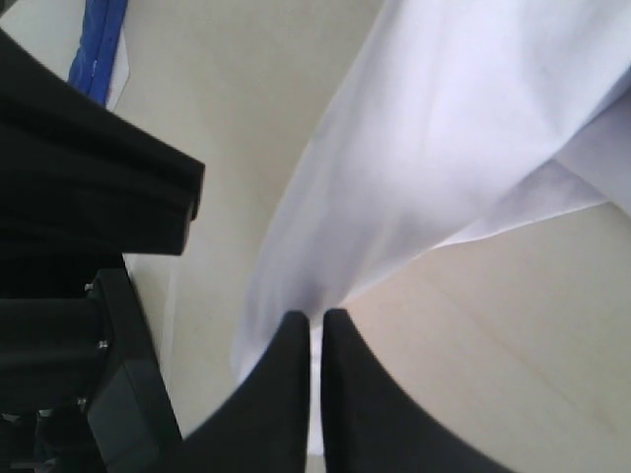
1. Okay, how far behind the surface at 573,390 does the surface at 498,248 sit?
25 millimeters
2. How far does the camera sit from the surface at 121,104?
559 millimeters
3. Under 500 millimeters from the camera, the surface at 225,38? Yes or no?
Yes
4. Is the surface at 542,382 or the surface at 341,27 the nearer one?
The surface at 542,382
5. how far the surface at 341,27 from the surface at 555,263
172 millimeters
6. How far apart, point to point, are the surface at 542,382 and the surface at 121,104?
526 millimeters
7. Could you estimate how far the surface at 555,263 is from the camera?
167 millimeters
